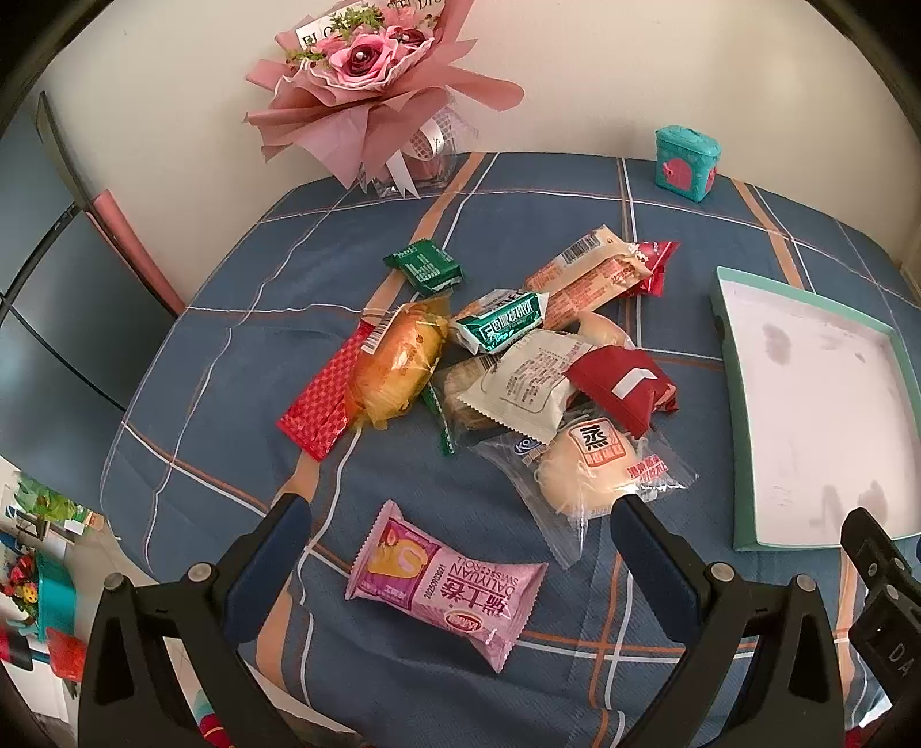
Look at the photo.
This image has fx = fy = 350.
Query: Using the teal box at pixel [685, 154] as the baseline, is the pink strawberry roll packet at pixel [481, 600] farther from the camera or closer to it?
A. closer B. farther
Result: A
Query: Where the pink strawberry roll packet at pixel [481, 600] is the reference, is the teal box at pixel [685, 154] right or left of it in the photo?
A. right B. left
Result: A
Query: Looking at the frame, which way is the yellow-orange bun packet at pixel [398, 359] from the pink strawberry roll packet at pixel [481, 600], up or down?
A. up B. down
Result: A
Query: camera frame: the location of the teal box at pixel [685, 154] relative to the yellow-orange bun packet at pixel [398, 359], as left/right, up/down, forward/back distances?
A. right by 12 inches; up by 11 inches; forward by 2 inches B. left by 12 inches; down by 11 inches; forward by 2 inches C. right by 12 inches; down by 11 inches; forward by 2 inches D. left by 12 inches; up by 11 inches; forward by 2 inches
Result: A
